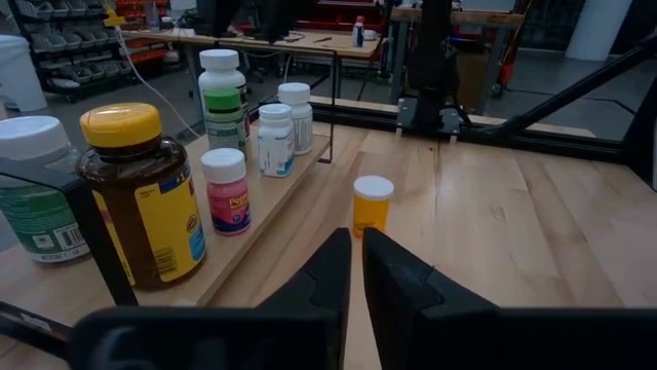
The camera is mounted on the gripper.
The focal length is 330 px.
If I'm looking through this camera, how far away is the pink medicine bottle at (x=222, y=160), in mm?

293

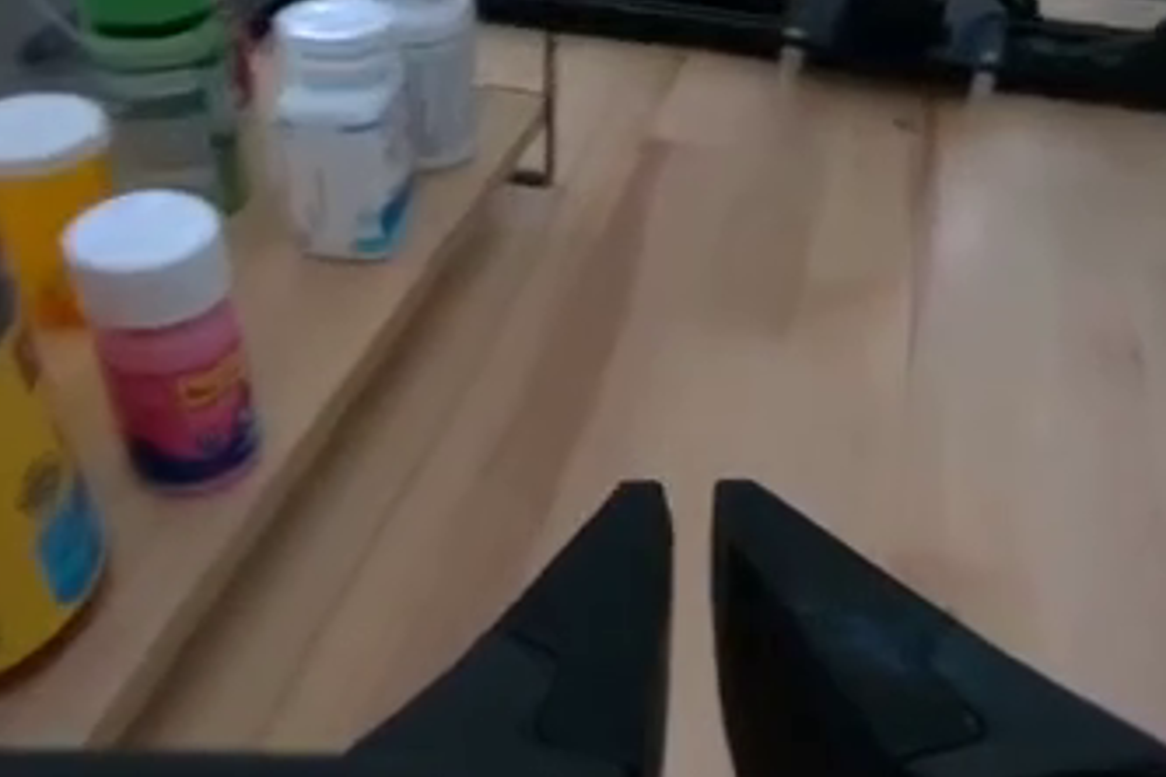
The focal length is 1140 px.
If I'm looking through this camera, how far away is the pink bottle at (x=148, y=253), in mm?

277

